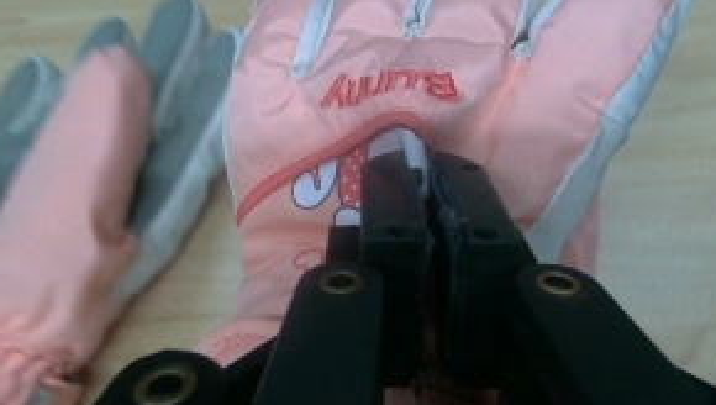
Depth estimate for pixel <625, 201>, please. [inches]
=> About 7.4 in.
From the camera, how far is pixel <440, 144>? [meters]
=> About 0.117 m.
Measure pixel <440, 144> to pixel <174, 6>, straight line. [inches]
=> About 6.5 in.
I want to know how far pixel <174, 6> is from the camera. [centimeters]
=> About 22.9 cm.
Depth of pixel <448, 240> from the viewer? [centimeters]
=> About 8.2 cm.
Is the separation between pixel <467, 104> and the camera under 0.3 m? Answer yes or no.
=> Yes.
